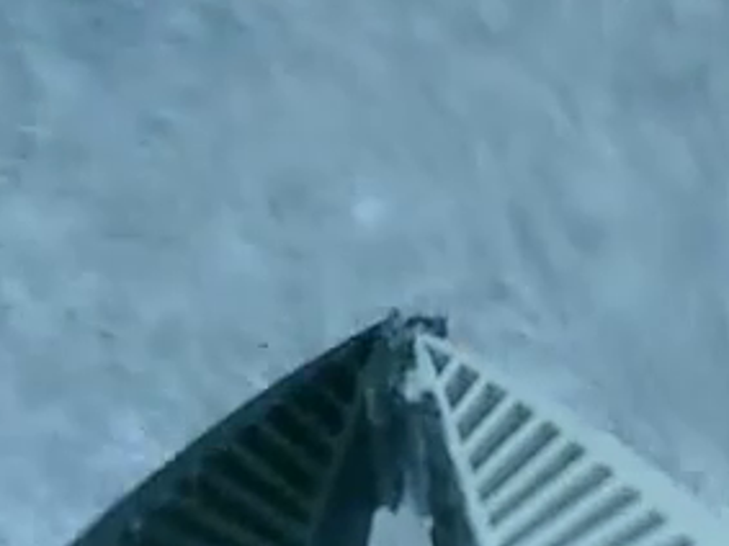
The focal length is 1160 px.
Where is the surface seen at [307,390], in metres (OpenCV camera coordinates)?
(-0.006, 0.012, 0.122)

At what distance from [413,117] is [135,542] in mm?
121

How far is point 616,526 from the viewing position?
96 mm

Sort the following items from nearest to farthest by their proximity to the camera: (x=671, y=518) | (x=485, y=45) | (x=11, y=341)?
(x=671, y=518) → (x=485, y=45) → (x=11, y=341)

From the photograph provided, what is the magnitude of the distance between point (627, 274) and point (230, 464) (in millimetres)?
113

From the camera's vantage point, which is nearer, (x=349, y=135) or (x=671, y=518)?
(x=671, y=518)

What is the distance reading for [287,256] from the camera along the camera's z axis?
21.3 cm

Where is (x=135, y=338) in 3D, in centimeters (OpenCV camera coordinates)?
(-4.2, 1.2, 22.0)

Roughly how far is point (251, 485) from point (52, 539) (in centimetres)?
13.5

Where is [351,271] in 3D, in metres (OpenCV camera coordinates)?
(-0.002, 0.000, 0.211)

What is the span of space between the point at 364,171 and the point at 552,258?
0.122 feet

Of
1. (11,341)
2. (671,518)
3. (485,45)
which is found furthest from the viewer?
(11,341)

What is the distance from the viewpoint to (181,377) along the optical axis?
219 millimetres

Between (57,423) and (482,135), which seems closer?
(482,135)

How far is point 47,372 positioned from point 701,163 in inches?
4.93

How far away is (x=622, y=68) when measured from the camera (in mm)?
198

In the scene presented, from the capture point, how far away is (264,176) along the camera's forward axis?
211mm

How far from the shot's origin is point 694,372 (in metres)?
0.205

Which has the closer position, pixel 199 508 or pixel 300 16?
pixel 199 508

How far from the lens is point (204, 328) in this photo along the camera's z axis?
21.7cm

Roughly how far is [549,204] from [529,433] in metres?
0.098

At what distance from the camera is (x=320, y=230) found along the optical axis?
0.211 metres

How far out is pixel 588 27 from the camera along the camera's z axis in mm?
198
